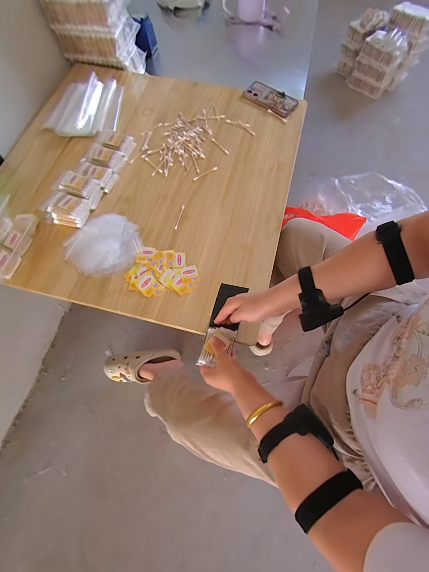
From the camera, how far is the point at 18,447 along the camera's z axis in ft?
3.002

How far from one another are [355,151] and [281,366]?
1.223 metres

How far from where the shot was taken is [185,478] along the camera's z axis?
0.848 meters

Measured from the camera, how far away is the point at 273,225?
0.637 metres

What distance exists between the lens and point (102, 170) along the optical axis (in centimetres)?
69.1

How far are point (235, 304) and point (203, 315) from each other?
0.108 m

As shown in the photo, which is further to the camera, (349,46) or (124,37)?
(349,46)

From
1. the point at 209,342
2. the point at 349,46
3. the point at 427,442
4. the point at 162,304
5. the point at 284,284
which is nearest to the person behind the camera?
the point at 427,442

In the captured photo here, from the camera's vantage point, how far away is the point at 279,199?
0.670m

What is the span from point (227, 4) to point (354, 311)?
1334mm

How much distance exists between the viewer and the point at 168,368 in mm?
922

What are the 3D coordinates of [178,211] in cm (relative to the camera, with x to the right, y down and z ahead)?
(-8.6, -18.0, 66.6)

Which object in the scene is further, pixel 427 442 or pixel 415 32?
pixel 415 32

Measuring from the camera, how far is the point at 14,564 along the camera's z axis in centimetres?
77.7

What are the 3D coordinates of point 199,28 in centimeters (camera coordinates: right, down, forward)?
(-5.5, -107.6, 118.2)

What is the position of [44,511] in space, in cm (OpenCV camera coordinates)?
(-54.3, 73.1, 81.7)

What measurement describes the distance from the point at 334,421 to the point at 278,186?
0.569m

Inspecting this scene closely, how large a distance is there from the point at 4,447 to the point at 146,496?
52.7cm

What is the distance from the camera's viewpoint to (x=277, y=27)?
1.096 meters

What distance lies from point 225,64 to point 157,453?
1.675 meters

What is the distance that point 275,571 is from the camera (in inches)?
29.22

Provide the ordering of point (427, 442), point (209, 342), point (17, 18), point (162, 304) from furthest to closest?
1. point (17, 18)
2. point (162, 304)
3. point (209, 342)
4. point (427, 442)

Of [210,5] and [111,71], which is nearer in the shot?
[111,71]
